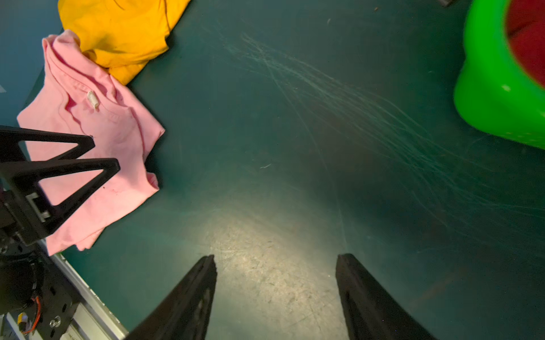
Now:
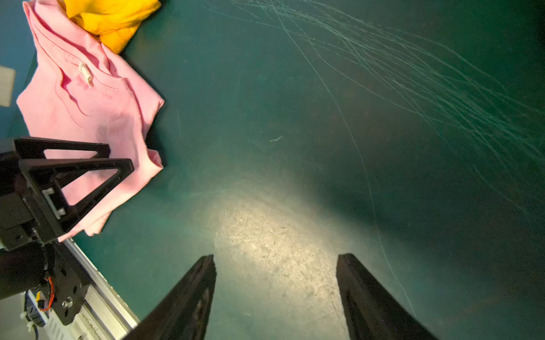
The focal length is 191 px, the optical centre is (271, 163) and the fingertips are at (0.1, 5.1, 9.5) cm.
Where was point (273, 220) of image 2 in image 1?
[261, 236]
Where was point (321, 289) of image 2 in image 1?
[301, 295]
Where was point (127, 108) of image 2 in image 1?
[129, 133]
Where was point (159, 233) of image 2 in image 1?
[154, 249]
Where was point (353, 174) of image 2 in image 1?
[327, 196]
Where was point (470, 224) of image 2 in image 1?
[412, 236]
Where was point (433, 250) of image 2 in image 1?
[386, 257]
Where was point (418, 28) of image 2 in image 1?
[372, 88]
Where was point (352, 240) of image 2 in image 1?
[326, 251]
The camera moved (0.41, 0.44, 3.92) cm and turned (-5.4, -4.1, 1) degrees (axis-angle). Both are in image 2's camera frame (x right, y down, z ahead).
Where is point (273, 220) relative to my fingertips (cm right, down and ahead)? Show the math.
In image 1: (261, 236)
Lens distortion: small
Without the rotation = (261, 236) rotated by (5.4, 4.1, -1) degrees = (276, 216)
Disparity in y = 216 - 220 = -4 px, too small to triangulate
Depth ≈ 18.5 cm
Right of the camera ≈ 0.2 cm
Down from the camera ≈ 5.2 cm
From the fingertips = (right, down, depth) - fingertips = (0.2, 5.2, 18.5) - (0.1, 5.1, 9.5) = (0.1, 0.1, 9.0) cm
Between the fingers? no
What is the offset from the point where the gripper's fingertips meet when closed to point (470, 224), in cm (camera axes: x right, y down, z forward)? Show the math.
In image 1: (412, 236)
Lens distortion: small
Without the rotation = (412, 236) rotated by (5.4, 4.1, -1) degrees = (431, 217)
Disparity in x = 431 - 470 = -39 px
Pixels from centre = 431 - 271 = 160 px
Depth = (focal length × move right - pixels from centre × move ahead) / disparity = (191 × 0.41 - 160 × 3.92) / (-39) = (78.31 - 627.2) / (-39) = -548.89 / (-39) = 14.1 cm
Right of the camera ≈ 14.7 cm
Down from the camera ≈ 4.2 cm
From the fingertips = (right, down, depth) - fingertips = (14.7, 4.2, 14.1) - (0.1, 5.1, 9.5) = (14.6, -0.9, 4.6) cm
Between the fingers? no
